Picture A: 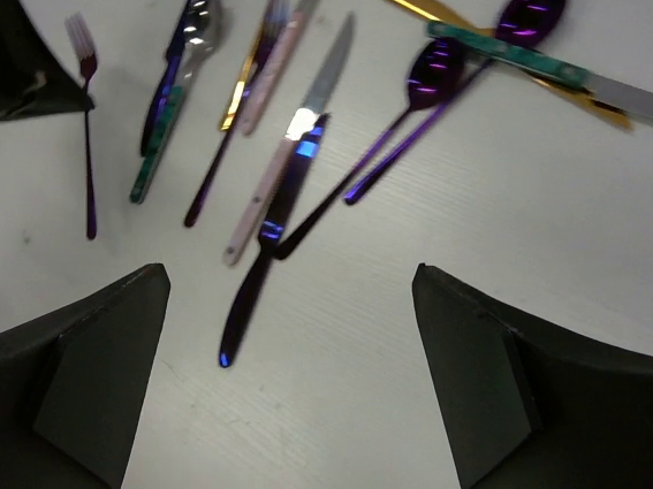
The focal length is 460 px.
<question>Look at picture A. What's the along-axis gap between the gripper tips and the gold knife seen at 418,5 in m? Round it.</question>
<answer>About 0.28 metres along the axis.</answer>
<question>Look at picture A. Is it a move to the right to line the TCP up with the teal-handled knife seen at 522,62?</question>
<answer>yes</answer>
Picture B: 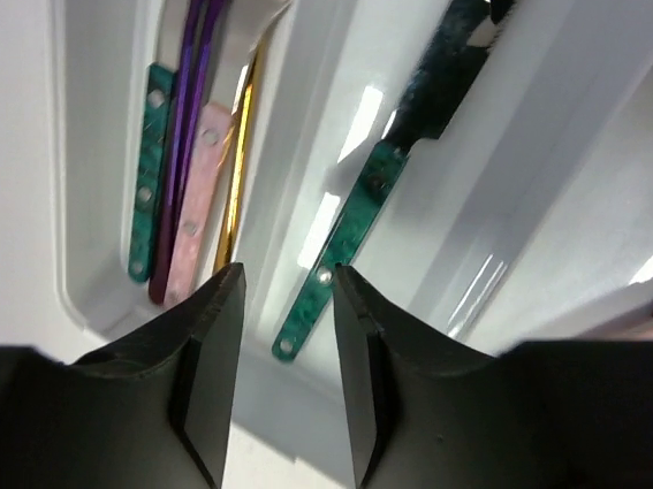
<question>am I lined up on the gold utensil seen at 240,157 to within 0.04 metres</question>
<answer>yes</answer>
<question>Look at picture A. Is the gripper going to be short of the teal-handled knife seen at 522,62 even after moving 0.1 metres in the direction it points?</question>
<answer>yes</answer>
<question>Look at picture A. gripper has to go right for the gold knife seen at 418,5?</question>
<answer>yes</answer>
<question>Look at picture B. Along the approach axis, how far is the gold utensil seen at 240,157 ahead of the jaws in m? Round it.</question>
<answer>0.05 metres ahead.</answer>
